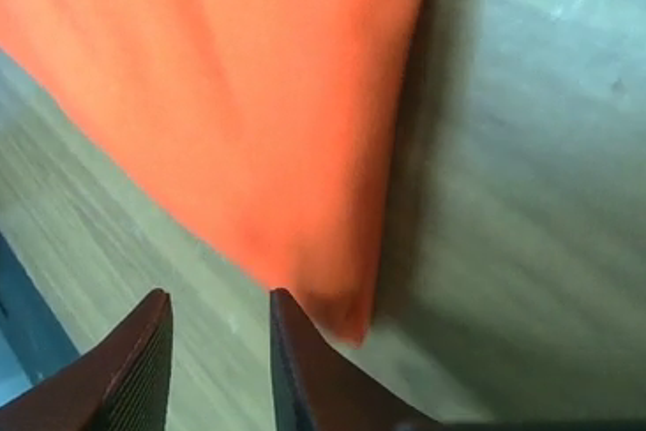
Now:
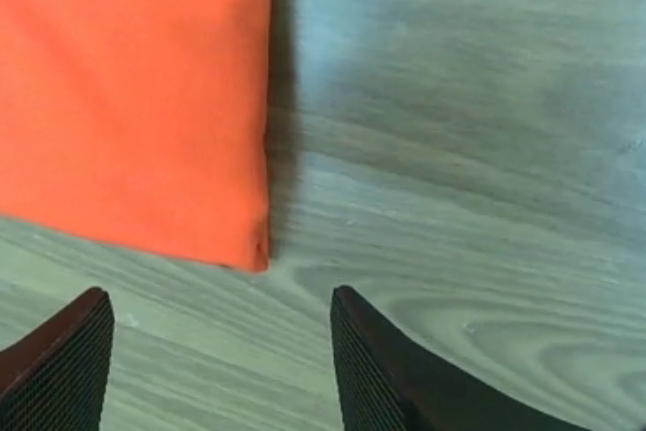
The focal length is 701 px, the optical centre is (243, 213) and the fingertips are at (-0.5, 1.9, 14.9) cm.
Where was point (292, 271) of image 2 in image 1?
[393, 360]
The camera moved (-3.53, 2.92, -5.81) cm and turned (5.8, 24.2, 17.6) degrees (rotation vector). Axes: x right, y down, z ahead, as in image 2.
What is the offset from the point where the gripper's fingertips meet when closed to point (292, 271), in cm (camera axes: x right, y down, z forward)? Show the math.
Same point in image 1: (393, 360)
Lens distortion: small
With the camera's turn undone = (393, 360) rotated by (-5.8, -24.2, -17.6) degrees = (147, 426)
Parallax in y = 426 - 271 = 155 px
Pixels from centre = 426 - 213 = 213 px
Depth = (focal length * move down - pixels from centre * move ahead) / parallax = (701 * 2.92 - 213 * (-5.81)) / 155 = (2046.92 - (-1237.53)) / 155 = 3284.45 / 155 = 21.2 cm
Right of the camera = (x - centre x) * depth / focal length = (292 - 243) * 21.2 / 701 = 1.5 cm
Down from the camera = (y - centre y) * depth / focal length = (271 - 213) * 21.2 / 701 = 1.8 cm
From the fingertips = (right, down, depth) - fingertips = (1.5, 1.8, 21.2) - (-0.5, 1.9, 14.9) = (2.0, -0.1, 6.3) cm
Between the fingers? no
